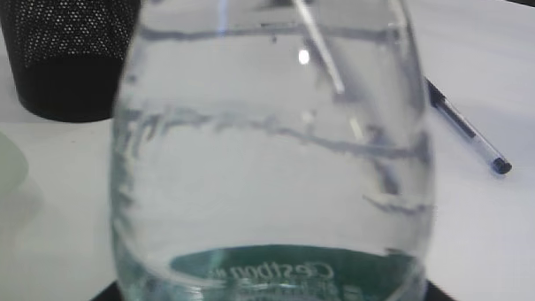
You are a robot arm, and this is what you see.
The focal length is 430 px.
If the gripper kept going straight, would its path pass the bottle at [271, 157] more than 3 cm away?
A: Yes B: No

B

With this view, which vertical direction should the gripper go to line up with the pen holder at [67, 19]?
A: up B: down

A

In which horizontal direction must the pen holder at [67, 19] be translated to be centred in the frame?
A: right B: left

A

